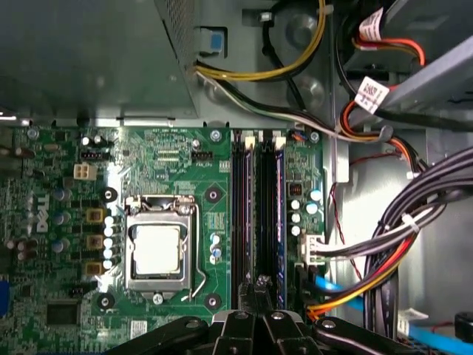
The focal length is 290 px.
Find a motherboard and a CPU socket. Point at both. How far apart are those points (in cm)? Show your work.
Motherboard: at (137, 228), depth: about 20.4 cm
CPU socket: at (160, 220), depth: about 20.4 cm
Difference across the image: about 1.7 cm
Depth difference = 20.4 - 20.4 = 0.0 cm
Straight-line distance = sqrt(difference across the image^2 + depth difference^2) = sqrt(1.7^2 + 0.0^2) = 1.7 cm
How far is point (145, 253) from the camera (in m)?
0.202
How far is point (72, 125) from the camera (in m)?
0.221
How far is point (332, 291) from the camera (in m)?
0.169
